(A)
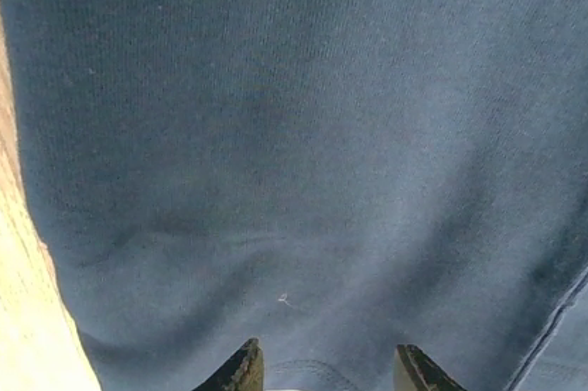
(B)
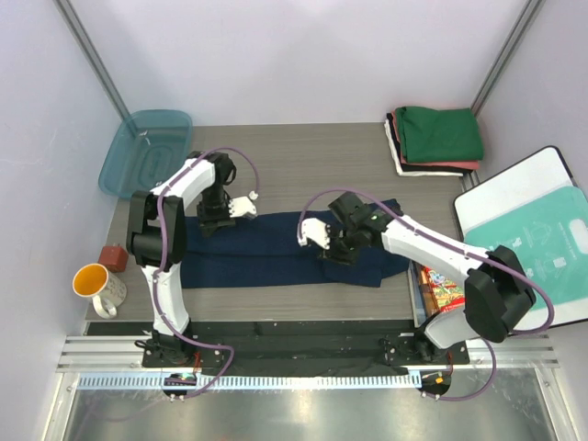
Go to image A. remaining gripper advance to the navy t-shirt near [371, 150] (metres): 0.027
